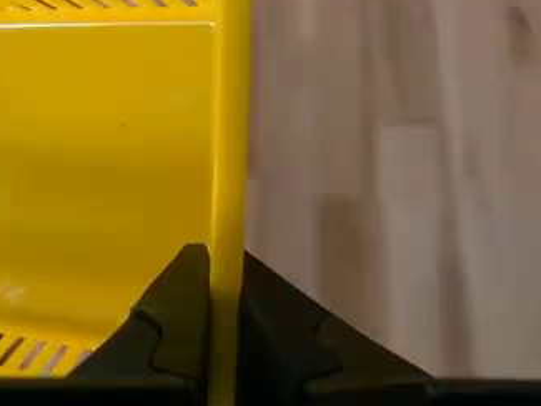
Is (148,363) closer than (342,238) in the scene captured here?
Yes

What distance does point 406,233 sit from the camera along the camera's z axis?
368 mm

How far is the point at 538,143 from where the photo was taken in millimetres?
372

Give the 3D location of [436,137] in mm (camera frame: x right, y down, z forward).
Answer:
(110, -45, 387)

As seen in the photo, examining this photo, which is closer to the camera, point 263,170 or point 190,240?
point 190,240

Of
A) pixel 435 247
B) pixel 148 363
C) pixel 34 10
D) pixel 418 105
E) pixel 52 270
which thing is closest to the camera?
pixel 148 363

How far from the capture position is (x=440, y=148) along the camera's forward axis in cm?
38.4

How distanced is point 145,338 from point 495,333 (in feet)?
1.026

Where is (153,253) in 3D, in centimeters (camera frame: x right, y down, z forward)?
(-3.6, 1.6, 16.3)

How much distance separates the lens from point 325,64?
1.398 ft

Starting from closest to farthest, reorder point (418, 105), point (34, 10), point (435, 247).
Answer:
1. point (34, 10)
2. point (435, 247)
3. point (418, 105)

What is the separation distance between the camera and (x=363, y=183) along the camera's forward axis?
386 millimetres

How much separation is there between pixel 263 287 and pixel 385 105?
0.338 meters

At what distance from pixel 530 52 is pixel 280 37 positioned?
176 millimetres

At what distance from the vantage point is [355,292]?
362 mm

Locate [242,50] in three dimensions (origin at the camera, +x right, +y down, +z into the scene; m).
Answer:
(-0.004, -0.022, 0.079)

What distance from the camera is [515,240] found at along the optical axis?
35.4cm

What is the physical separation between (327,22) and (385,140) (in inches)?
4.54

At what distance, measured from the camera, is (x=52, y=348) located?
164 millimetres

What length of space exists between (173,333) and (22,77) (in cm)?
12.6

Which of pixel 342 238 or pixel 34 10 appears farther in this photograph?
pixel 342 238

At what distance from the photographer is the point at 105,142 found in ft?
0.521

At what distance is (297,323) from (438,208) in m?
0.313
